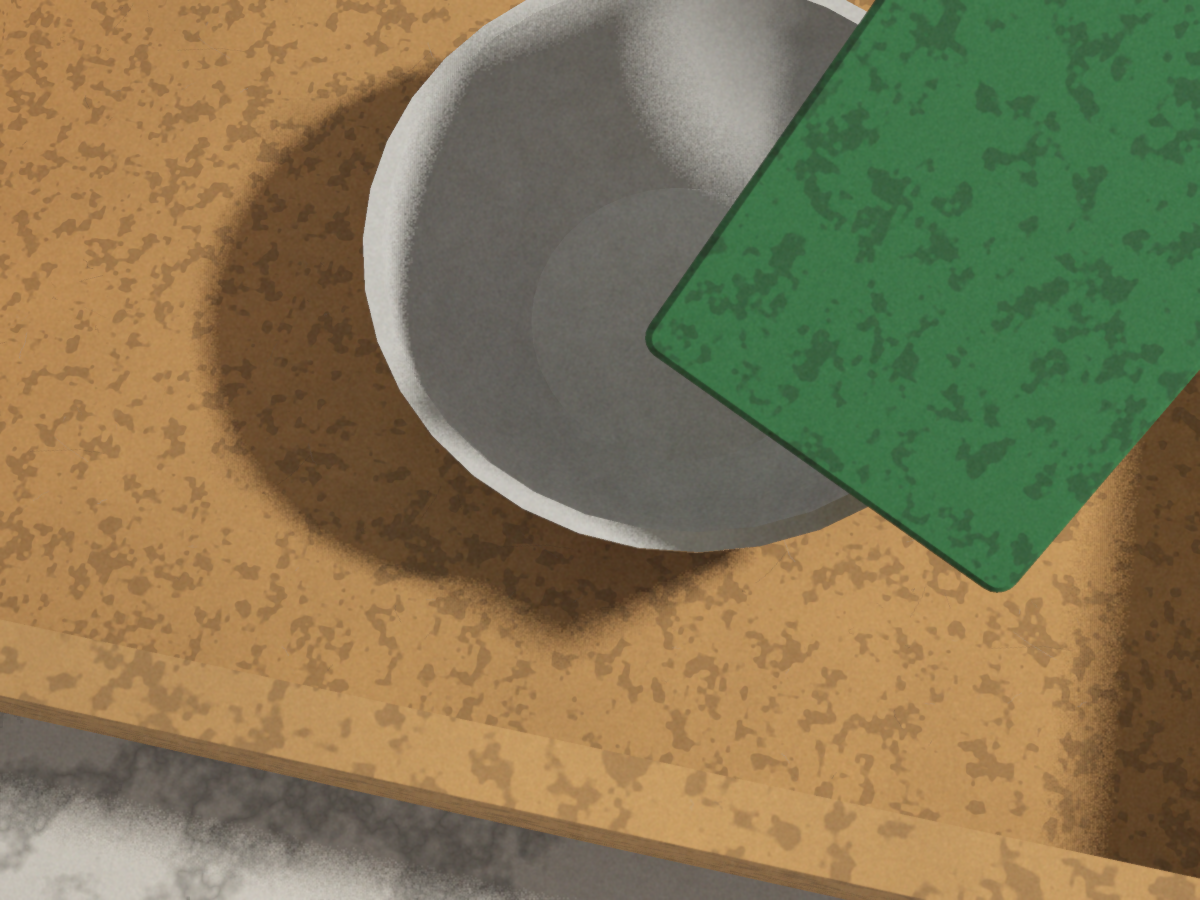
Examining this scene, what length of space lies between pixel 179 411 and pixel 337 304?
35 millimetres

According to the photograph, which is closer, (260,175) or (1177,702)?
(1177,702)

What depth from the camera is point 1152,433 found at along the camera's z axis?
0.767ft

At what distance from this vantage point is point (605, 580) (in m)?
0.23

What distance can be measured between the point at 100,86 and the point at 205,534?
0.317 ft

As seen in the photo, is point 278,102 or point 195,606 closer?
point 195,606

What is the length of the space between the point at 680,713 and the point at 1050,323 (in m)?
0.10

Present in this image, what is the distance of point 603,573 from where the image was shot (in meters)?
0.23

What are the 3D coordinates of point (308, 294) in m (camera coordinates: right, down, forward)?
(-0.054, -0.029, 0.245)

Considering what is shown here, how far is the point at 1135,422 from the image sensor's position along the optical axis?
15.5 cm

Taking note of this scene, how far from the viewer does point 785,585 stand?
0.23 m

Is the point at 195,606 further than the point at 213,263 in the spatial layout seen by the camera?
No

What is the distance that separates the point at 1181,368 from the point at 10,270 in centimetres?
20.4

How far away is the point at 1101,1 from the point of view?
0.14 m

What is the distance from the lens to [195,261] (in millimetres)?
247

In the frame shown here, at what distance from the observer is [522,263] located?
0.24 m

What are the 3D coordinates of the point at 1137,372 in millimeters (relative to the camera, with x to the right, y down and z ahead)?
(63, -9, 154)

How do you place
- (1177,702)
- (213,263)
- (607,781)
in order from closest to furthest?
(607,781) → (1177,702) → (213,263)

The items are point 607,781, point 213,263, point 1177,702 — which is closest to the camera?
point 607,781

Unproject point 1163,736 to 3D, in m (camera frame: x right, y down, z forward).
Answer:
(0.093, 0.048, 0.217)

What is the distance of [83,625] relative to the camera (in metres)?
0.23

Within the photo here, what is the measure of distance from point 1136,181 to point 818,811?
80 millimetres

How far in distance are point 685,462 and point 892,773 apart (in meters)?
0.06
